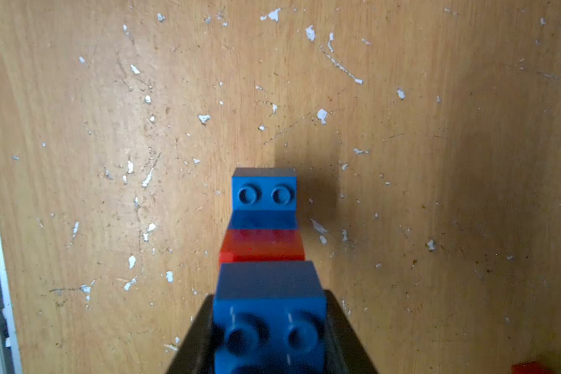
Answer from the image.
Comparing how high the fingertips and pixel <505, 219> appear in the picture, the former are lower.
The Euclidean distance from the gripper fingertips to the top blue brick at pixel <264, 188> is 49 millimeters.
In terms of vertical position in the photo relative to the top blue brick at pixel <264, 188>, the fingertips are further down.
